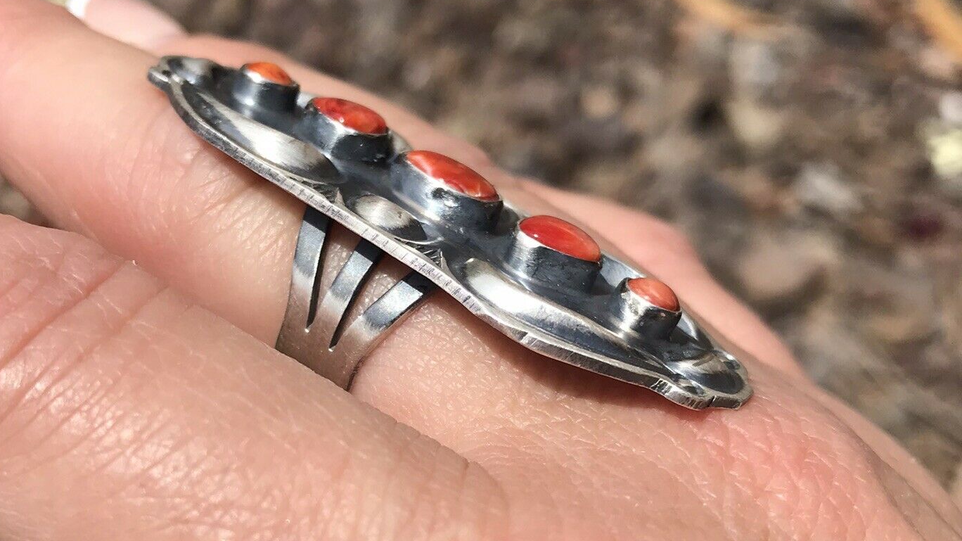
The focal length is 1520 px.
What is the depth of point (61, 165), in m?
0.14
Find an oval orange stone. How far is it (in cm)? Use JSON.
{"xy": [562, 237], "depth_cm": 11.6}
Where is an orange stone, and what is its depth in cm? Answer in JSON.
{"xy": [453, 174], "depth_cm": 11.9}
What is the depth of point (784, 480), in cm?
12.1
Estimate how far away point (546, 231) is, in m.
0.12
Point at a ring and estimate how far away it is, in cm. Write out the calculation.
Position in the image: (437, 245)
Endpoints: (153, 83), (747, 398)
Apparent span = sqrt((747 - 153)^2 + (398 - 83)^2) = 672 px
Physical span: about 5.3 cm
Distance from the camera = focal length * physical span / apparent span = 1520 * 5.3 / 672 = 12.0 cm
